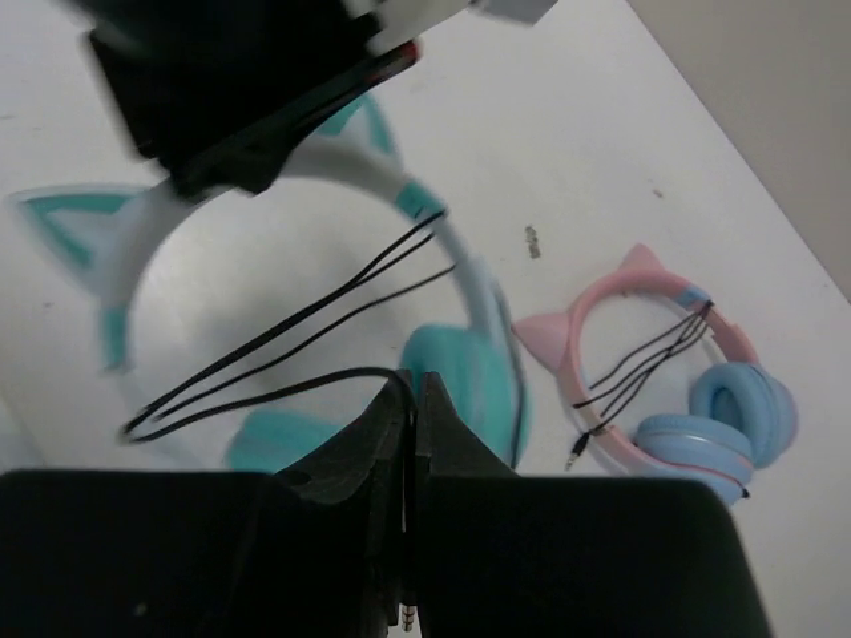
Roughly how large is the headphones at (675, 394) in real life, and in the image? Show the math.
True size: about 18.7 cm
Endpoints: (591, 286), (745, 484)
Size in pixels = sqrt((745 - 591)^2 + (484 - 286)^2) = 251 px
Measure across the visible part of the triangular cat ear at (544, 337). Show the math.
True size: about 4.3 cm
Endpoints: (530, 352), (567, 315)
Size in pixels = sqrt((567 - 530)^2 + (352 - 315)^2) = 52 px
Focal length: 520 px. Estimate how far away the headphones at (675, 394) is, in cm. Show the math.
Distance from the camera = focal length * true size / size in pixels = 520 * 18.7 / 251 = 38.7 cm
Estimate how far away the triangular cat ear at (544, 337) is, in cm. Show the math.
Distance from the camera = focal length * true size / size in pixels = 520 * 4.3 / 52 = 43.0 cm
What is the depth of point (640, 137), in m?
0.545
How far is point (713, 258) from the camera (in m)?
0.532
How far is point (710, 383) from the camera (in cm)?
44.7
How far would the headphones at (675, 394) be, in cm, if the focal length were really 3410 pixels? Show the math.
Distance from the camera = focal length * true size / size in pixels = 3410 * 18.7 / 251 = 254.1 cm
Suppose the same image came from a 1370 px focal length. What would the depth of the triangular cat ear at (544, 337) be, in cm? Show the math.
Distance from the camera = focal length * true size / size in pixels = 1370 * 4.3 / 52 = 113.3 cm
